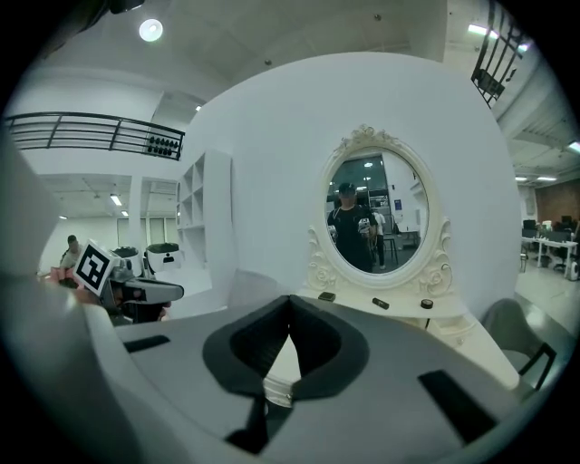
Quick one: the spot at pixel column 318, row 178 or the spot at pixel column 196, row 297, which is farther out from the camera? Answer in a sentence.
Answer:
That's the spot at pixel column 196, row 297.
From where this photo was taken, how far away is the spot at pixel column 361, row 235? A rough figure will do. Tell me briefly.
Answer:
Estimated at 58 centimetres.
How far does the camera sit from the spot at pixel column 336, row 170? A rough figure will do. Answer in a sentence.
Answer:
The spot at pixel column 336, row 170 sits about 60 centimetres away.
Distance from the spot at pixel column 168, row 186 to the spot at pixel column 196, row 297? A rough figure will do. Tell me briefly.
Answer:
Roughly 309 centimetres in a straight line.
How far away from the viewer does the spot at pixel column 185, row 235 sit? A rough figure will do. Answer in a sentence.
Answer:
Its depth is about 135 centimetres.
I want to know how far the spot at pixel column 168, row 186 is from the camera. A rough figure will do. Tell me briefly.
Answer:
Maybe 247 centimetres.
